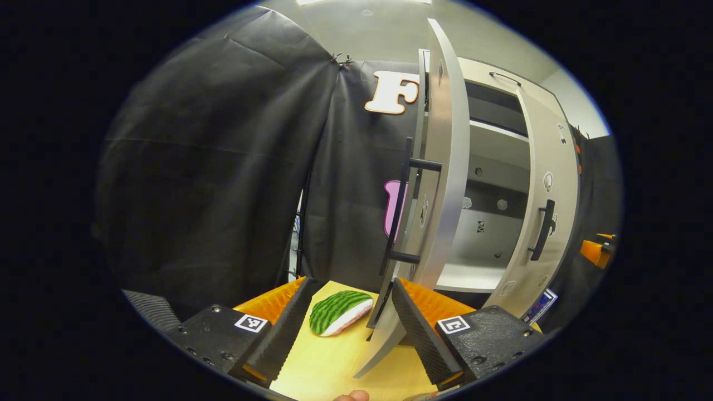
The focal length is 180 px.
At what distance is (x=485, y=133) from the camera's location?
0.340m

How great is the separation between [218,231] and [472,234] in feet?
2.566

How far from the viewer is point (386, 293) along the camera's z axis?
0.371m

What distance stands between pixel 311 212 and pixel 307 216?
2.9 centimetres

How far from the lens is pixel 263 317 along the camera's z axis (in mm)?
69

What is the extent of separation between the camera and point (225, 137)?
32.1 cm

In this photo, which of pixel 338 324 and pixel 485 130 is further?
pixel 338 324

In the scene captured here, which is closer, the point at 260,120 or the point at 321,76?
the point at 260,120

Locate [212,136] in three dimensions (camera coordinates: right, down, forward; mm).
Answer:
(-336, -176, 286)

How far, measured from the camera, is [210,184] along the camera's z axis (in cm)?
31.1

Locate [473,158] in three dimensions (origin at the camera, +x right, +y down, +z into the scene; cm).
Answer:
(42.3, -18.4, 52.7)

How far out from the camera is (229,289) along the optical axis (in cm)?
36.1

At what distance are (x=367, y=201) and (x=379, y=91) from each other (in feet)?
1.932

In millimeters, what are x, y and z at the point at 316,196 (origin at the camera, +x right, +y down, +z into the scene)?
(-165, -33, 728)

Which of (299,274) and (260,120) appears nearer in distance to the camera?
(260,120)

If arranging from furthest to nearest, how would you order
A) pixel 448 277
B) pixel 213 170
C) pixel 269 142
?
pixel 269 142
pixel 448 277
pixel 213 170

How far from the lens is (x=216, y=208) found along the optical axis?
0.332 metres

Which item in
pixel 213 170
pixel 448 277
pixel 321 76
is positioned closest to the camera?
pixel 213 170

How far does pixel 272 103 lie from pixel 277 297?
0.576m

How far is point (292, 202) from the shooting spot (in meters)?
0.633

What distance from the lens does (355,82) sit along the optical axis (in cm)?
72.6

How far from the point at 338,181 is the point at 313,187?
0.352 feet

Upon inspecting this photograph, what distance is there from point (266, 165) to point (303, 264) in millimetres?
544
